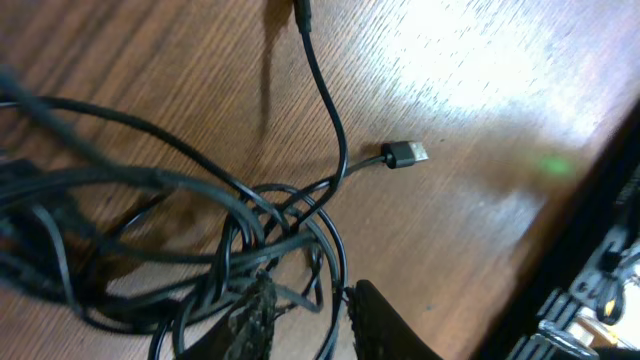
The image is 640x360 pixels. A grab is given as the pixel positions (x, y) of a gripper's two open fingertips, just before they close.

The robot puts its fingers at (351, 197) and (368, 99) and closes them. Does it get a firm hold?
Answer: No

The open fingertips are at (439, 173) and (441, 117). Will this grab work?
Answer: No

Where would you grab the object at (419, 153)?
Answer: [[390, 182], [392, 122]]

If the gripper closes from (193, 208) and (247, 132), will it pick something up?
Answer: Yes

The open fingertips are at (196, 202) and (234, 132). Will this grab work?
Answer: Yes

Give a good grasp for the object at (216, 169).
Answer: [[181, 202], [239, 126]]

